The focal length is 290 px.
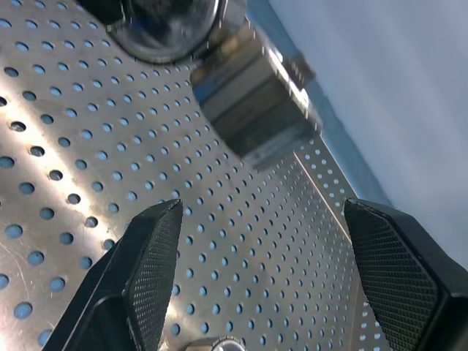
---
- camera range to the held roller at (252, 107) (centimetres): 9
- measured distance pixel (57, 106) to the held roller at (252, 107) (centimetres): 14
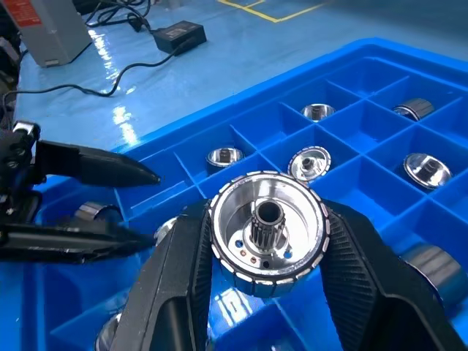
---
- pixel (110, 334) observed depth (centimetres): 14
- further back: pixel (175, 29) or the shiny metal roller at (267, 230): pixel (175, 29)
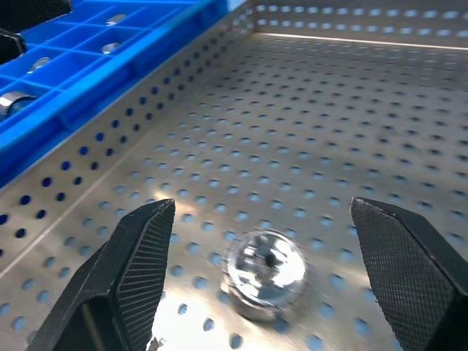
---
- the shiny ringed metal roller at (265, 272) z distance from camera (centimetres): 14
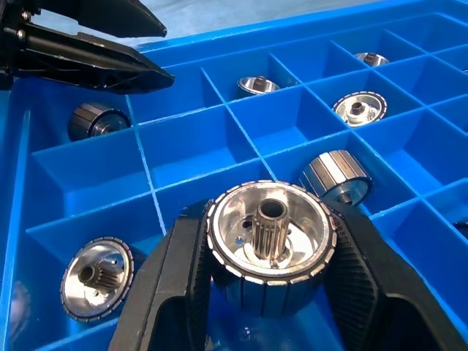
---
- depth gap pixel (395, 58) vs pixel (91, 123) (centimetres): 6
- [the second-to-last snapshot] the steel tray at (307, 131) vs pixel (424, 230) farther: steel tray at (307, 131)
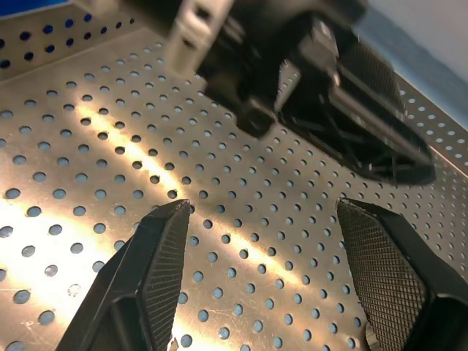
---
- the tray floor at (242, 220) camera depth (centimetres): 21
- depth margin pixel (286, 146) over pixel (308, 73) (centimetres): 17
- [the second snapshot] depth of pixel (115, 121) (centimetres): 37
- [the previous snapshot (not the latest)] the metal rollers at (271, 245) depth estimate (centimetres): 8
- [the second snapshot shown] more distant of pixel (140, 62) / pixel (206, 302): pixel (140, 62)
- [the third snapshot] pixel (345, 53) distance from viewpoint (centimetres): 31
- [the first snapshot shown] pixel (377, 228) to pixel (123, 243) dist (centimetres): 7
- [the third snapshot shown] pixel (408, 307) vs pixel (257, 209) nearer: pixel (408, 307)
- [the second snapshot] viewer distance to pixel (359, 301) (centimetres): 6
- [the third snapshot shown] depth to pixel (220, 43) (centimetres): 32
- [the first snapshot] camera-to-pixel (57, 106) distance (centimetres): 18
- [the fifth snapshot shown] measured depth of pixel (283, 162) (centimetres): 26
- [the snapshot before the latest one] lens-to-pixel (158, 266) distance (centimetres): 7
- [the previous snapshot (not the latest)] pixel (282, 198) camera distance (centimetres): 9
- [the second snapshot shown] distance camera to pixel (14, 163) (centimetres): 15
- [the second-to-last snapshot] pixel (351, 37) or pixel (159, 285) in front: pixel (159, 285)
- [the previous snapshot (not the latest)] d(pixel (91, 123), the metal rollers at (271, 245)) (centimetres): 13
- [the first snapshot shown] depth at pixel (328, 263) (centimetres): 35
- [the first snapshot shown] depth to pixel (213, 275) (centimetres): 21
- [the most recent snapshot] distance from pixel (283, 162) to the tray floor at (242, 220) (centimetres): 8
